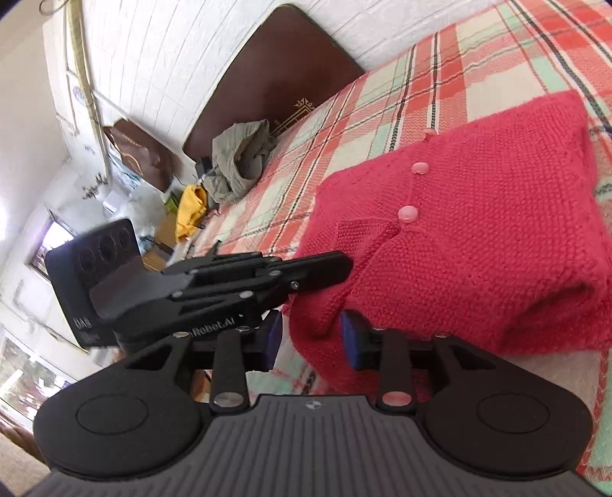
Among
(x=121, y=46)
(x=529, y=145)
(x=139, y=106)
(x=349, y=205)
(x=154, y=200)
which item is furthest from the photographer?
(x=154, y=200)

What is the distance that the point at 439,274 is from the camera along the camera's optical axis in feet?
0.368

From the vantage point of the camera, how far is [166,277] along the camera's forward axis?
0.625ft

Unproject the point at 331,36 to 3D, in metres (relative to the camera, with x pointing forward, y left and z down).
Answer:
(0.484, -0.034, -0.444)

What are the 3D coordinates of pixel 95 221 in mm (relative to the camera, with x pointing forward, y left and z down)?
(1862, 1826, -211)

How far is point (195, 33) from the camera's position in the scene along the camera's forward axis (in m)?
0.554

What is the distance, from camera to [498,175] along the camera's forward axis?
0.359 ft

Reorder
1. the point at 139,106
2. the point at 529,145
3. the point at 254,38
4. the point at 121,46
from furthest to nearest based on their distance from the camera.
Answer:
1. the point at 139,106
2. the point at 121,46
3. the point at 254,38
4. the point at 529,145

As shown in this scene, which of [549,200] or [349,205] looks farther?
[349,205]

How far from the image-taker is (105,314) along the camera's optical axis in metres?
0.136

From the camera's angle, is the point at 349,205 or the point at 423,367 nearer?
the point at 423,367

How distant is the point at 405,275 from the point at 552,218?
0.233ft

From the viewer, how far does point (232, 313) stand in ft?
0.446

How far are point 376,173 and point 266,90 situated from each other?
0.608 metres

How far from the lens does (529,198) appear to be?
0.089 meters

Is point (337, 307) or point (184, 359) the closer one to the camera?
point (184, 359)

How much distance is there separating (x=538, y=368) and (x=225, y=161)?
2.361 feet

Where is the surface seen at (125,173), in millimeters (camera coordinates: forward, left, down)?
(1638, 1323, -514)

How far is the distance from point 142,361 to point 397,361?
0.074 meters

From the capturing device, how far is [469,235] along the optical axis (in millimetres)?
107

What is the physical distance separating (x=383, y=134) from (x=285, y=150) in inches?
13.40

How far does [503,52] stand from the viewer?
0.194 meters

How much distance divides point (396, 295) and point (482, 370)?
6.7cm
